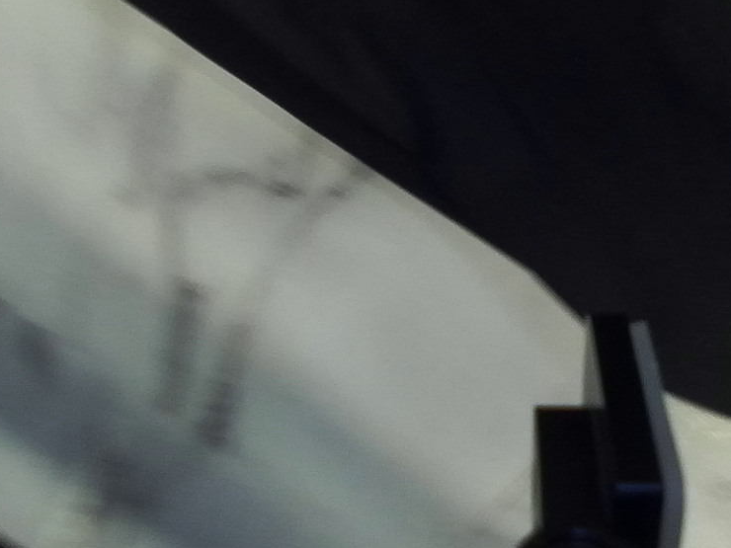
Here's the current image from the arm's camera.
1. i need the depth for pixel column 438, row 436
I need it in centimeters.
37.0
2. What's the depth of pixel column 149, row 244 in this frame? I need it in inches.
14.8
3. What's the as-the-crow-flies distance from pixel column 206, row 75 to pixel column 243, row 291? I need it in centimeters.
7.6
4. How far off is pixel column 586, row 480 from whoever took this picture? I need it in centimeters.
12.3
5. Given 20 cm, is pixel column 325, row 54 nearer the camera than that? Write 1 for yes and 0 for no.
0
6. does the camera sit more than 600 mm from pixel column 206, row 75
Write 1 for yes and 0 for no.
0
